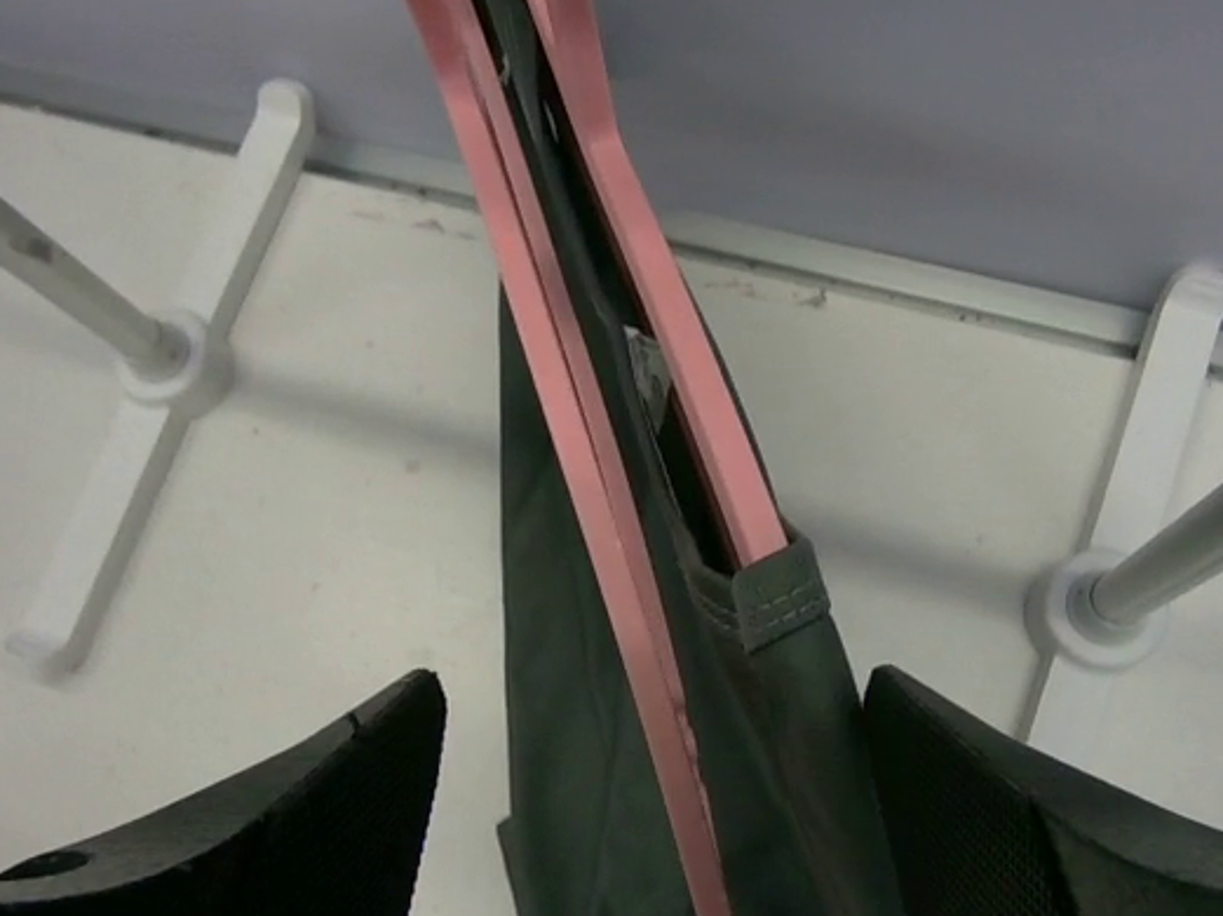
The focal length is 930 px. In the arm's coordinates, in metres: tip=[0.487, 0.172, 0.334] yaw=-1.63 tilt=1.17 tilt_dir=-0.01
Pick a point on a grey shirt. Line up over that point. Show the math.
Grey shirt: at (576, 914)
Spot straight below the gripper: (735, 776)
Gap right in the image ~ -0.074 m
Gap up in the image ~ -0.064 m
Image right, in the arm's axes = (cos(yaw), sin(yaw)) = (cos(-1.63), sin(-1.63)) = (-0.059, -0.998)
Image up, in the arm's axes = (-sin(yaw), cos(yaw)) = (0.998, -0.059)
Move = gap right * image right + gap up * image up = -0.074 * (-0.059, -0.998) + (-0.064) * (0.998, -0.059) = (-0.060, 0.078) m
Goal = tip + move = (0.487, 0.172) + (-0.060, 0.078) = (0.427, 0.250) m
Distance to move = sqrt((-0.060)**2 + 0.078**2) = 0.098 m
Lined up to begin with (within 0.02 m)? 0.098 >= 0.02, so no
